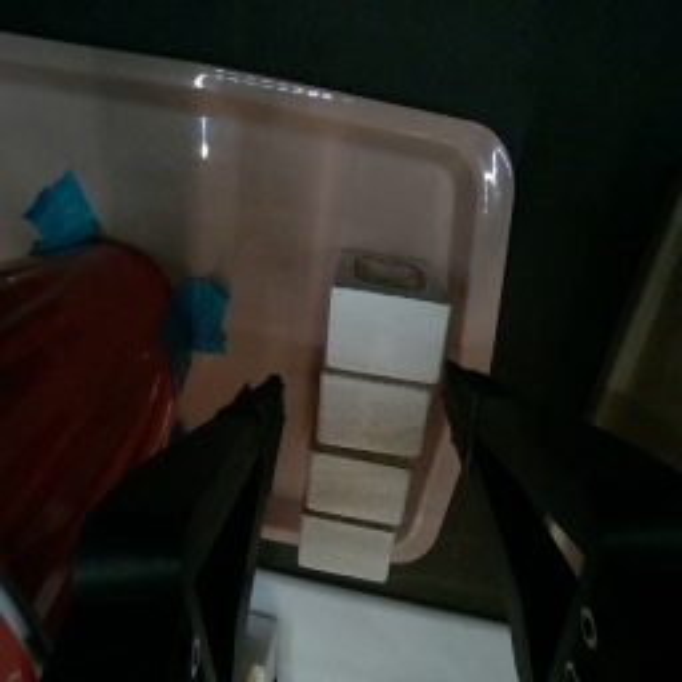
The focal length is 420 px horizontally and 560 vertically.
[request] Please report the distance between the lens and the tan-pink board at (321, 187). No need to be exact.
[reply] ~15 centimetres
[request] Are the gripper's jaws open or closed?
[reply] The gripper is open, with a clear gap between its two jaws.
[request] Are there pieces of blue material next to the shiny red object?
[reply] Yes, pieces of blue material can be seen beside the shiny red object.
[request] What distance separates the spot at (81, 400) from the camera? No need to be exact.
[reply] ~11 centimetres
[request] Depth of the spot at (374, 427) from the viewer? No need to be exact.
[reply] ~14 centimetres
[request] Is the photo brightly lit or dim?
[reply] The photo is dim, with much of the background in deep shadow.
